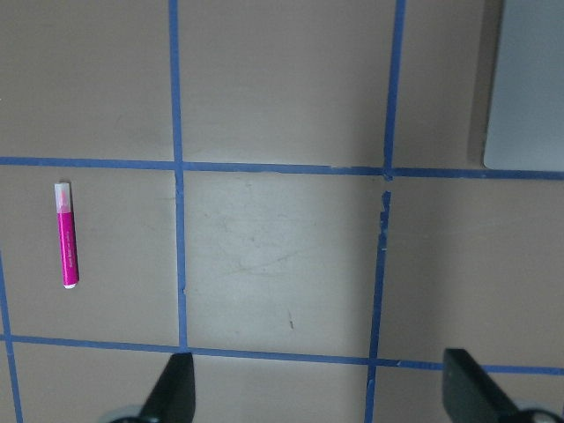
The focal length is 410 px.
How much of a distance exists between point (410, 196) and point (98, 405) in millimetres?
512

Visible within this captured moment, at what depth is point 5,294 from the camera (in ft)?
1.771

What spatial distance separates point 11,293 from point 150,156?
0.268 meters

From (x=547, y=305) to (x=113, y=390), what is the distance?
582mm

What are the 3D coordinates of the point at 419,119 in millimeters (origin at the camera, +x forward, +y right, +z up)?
(470, 155, 108)

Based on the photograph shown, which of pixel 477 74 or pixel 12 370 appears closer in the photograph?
pixel 477 74

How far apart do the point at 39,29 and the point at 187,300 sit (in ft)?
1.214

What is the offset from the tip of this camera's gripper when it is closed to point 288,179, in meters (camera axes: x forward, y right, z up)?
(0.334, -0.007, 0.098)

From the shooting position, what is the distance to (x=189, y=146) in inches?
19.43

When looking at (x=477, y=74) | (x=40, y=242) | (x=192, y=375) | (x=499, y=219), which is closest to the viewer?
(x=192, y=375)

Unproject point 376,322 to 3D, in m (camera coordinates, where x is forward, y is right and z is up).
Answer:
(0.519, 0.117, -0.138)

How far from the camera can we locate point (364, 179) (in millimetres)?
487

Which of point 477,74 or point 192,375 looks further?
point 477,74

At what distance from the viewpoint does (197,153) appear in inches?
19.49

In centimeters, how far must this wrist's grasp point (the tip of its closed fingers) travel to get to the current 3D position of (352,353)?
39.6

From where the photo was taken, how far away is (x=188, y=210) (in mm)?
509

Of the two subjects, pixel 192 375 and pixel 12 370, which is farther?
pixel 12 370

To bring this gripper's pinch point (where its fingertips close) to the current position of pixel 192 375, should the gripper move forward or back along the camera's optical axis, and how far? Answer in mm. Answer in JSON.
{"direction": "back", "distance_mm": 18}

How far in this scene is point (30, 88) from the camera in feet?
1.609

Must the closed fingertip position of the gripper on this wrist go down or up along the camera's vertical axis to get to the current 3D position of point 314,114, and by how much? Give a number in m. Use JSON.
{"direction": "up", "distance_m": 0.173}

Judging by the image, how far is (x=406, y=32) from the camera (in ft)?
1.485

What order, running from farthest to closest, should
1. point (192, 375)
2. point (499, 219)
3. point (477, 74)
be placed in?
point (499, 219), point (477, 74), point (192, 375)

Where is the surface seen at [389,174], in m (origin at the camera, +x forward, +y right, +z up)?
(0.484, 0.124, 0.045)

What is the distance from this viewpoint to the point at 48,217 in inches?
20.47

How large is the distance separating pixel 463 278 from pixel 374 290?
0.110m

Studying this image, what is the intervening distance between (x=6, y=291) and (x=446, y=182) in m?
0.579

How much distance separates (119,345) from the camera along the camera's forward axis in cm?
54.6
